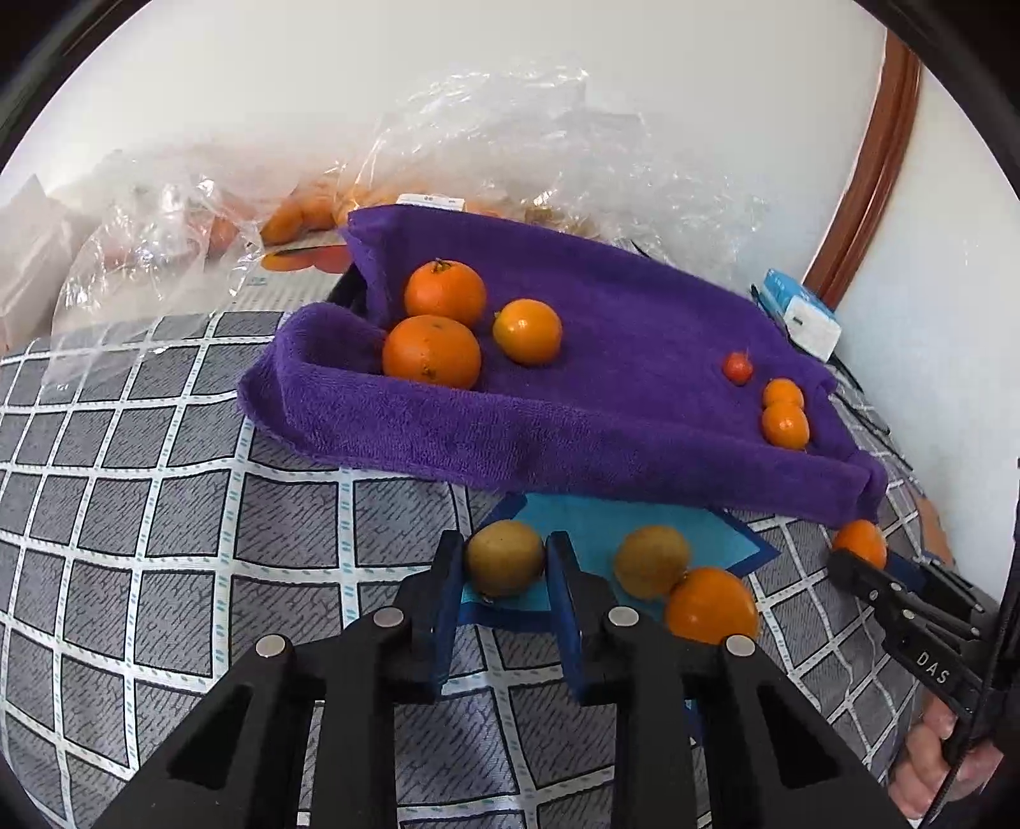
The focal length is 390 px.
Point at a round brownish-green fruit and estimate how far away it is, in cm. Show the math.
Position in the image: (504, 551)
Endpoints: (500, 521), (510, 596)
Span in pixels = sqrt((510 - 500)**2 + (596 - 521)**2) = 76 px
True span ~ 2.3 cm
Distance = focal length * true span / span in pixels = 390 * 2.3 / 76 = 11.8 cm
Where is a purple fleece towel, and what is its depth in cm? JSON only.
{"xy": [536, 427], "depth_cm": 13.0}
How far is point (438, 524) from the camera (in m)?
0.132
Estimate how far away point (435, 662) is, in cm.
6.9
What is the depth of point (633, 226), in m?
0.303
